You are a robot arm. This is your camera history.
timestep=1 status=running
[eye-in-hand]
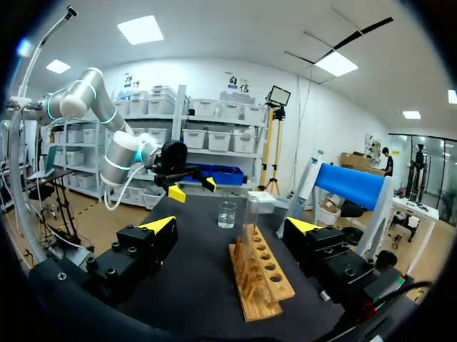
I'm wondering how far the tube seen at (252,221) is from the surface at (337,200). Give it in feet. 9.5
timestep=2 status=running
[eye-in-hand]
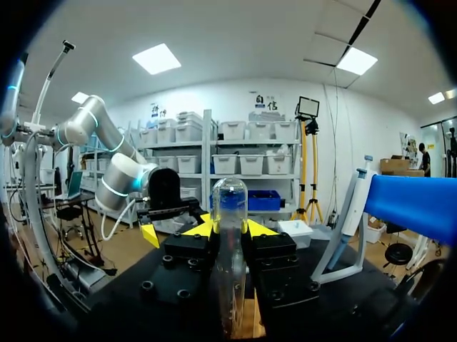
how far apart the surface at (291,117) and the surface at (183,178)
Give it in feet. 6.6
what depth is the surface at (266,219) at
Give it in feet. 6.6
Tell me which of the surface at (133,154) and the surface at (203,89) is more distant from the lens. surface at (203,89)
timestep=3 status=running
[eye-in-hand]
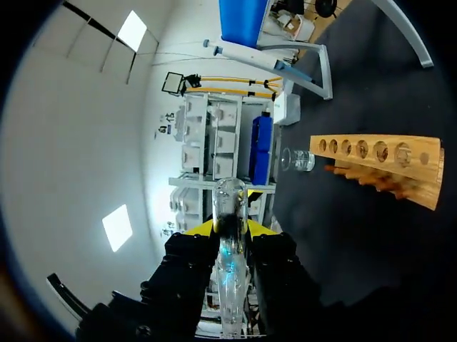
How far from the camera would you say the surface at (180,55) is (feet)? 6.8
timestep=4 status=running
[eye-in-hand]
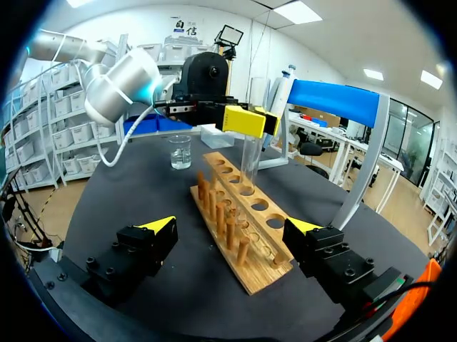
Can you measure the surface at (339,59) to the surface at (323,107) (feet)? 14.7
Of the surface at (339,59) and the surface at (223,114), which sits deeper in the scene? surface at (339,59)
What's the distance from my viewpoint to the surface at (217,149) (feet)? 1.9
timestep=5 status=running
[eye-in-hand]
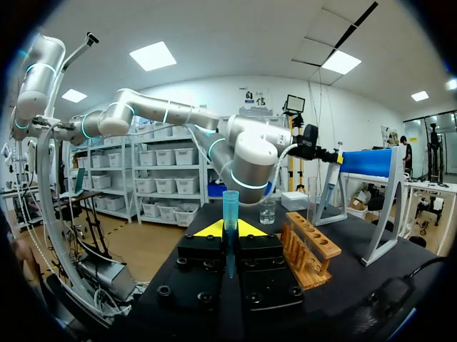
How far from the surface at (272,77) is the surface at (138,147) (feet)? 9.4
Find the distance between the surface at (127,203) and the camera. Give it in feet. 6.7
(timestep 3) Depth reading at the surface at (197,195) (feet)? 6.8
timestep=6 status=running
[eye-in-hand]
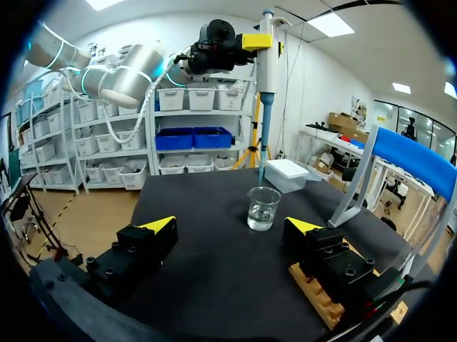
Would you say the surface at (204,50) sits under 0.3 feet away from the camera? No
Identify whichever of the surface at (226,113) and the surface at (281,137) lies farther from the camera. surface at (281,137)
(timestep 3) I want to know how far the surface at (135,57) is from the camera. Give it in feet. 5.1
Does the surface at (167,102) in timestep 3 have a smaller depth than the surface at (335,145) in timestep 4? Yes
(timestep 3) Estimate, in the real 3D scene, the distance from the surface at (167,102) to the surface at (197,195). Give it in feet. 5.3
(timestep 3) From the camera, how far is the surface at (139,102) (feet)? 6.9
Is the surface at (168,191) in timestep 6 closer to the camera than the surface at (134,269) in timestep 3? Yes
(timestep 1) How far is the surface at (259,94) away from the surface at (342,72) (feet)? 5.5
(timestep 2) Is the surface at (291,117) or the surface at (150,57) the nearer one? surface at (150,57)
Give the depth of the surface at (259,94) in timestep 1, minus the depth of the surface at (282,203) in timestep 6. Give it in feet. 6.5
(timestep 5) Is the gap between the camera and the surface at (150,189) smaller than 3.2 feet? No
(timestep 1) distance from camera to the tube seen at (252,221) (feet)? 0.8
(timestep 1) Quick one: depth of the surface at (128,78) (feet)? 6.6
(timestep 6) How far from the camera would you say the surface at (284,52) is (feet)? 6.4
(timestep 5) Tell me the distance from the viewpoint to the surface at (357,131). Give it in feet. 8.1
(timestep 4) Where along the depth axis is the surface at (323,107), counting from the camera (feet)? 0.8
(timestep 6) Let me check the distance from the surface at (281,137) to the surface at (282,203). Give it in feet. 7.7
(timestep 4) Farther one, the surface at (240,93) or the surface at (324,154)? surface at (324,154)
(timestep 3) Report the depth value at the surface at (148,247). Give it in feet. 8.6
